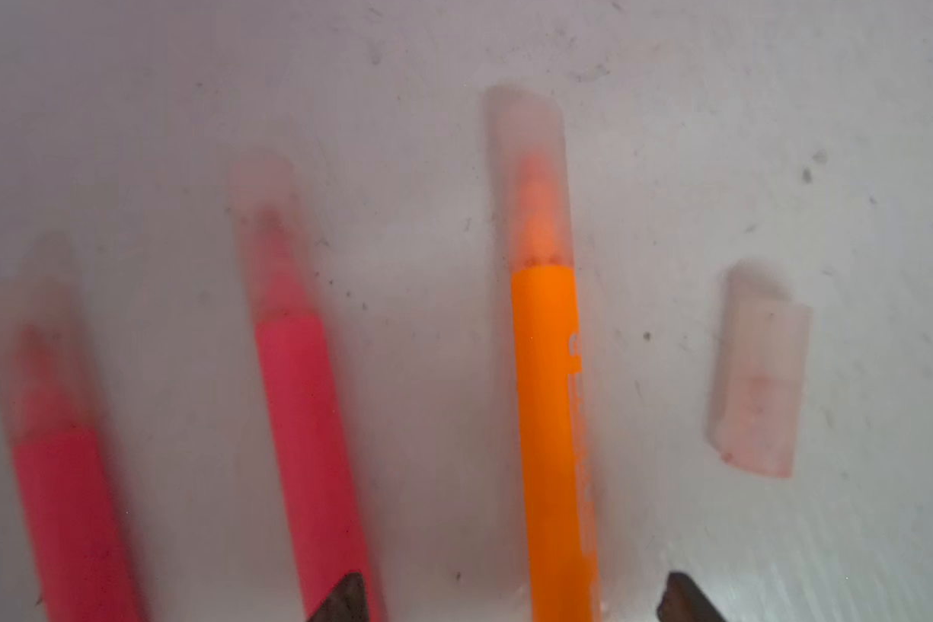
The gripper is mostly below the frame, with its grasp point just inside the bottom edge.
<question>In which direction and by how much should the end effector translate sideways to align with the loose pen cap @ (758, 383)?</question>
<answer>Right 59 mm.</answer>
